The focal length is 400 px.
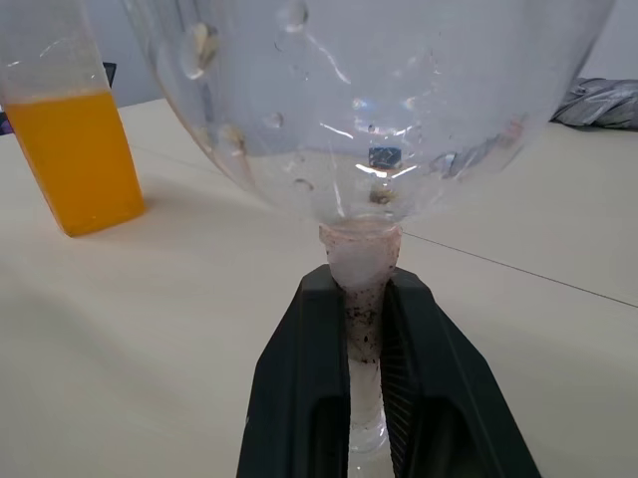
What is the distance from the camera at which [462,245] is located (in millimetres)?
211

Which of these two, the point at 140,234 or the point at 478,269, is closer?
the point at 478,269

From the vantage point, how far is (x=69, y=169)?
0.805 feet

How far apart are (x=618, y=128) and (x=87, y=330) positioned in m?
0.455

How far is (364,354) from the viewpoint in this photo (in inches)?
3.31

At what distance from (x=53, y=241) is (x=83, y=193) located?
0.036 m

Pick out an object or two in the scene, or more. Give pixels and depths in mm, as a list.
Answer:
- drink [75, 158]: 246 mm

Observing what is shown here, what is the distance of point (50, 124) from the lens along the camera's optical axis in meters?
0.232

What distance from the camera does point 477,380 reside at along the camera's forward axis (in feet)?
0.204

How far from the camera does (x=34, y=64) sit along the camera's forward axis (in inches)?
8.55

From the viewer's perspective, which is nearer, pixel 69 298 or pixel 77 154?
pixel 69 298

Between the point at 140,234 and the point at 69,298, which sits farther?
the point at 140,234

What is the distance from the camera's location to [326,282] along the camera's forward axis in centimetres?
8.0

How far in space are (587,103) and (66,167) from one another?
1.451 feet

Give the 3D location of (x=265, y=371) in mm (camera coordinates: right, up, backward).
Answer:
(-8, -22, -64)

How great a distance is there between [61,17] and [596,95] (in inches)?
17.06

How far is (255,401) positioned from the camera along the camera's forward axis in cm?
6.0

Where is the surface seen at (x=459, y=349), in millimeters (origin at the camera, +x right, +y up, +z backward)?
(24, -18, -65)
